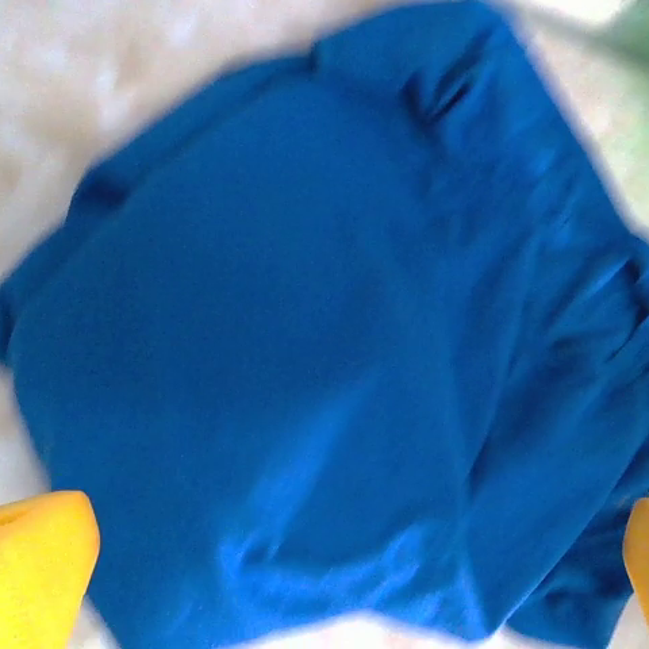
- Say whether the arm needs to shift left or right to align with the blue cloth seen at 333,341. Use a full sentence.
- Aligning the TCP with the blue cloth seen at 333,341 requires a shift to the left.
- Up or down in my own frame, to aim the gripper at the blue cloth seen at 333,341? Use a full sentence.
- For pointing at the blue cloth seen at 333,341, the required vertical shift in the end effector's frame is down.
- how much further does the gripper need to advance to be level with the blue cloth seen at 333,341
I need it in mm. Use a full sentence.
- The approach depth from the fingertips to the blue cloth seen at 333,341 is about 156 mm.
